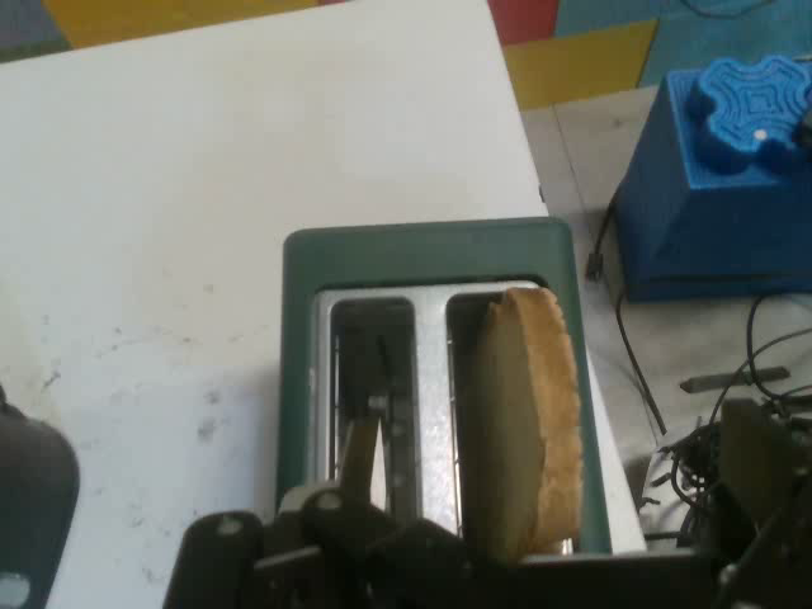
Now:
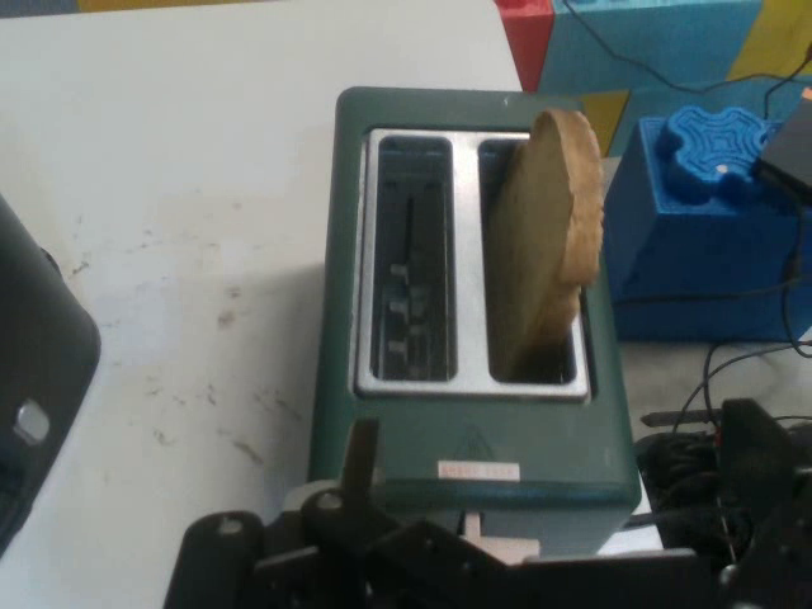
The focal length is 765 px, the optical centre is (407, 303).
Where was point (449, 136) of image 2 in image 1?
[412, 294]
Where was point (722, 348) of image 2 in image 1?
[768, 301]
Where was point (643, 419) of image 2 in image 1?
[682, 385]
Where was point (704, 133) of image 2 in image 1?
[740, 92]
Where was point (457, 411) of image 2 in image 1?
out of view
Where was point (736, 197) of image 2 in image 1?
[777, 164]
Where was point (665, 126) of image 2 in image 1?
[696, 85]
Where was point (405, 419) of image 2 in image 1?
out of view
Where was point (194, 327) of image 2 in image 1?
[174, 442]
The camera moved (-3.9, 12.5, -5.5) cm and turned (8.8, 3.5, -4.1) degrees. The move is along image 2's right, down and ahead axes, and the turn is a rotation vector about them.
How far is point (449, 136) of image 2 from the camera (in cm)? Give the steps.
Match in image 1: (412, 294)
Lens distortion: small
With the camera's turn undone = (412, 294) rotated by (-8.8, -3.5, 4.1) degrees = (361, 411)
Shift in y = 411 − 136 = 275 px
Pixels from centre = 411 − 303 = 108 px
Depth = (focal length × move down − pixels from centre × move ahead) / shift = (765 × 12.5 − 108 × (-5.5)) / 275 = (9562.5 − (-594)) / 275 = 10156.5 / 275 = 36.9 cm
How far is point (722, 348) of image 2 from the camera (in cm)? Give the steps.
Match in image 1: (768, 301)
Lens distortion: small
With the camera's turn undone = (768, 301) rotated by (-8.8, -3.5, 4.1) degrees = (712, 442)
Shift in y = 442 − 348 = 94 px
Pixels from centre = 442 − 303 = 139 px
Depth = (focal length × move down − pixels from centre × move ahead) / shift = (765 × 12.5 − 139 × (-5.5)) / 94 = (9562.5 − (-764.5)) / 94 = 10327 / 94 = 109.9 cm
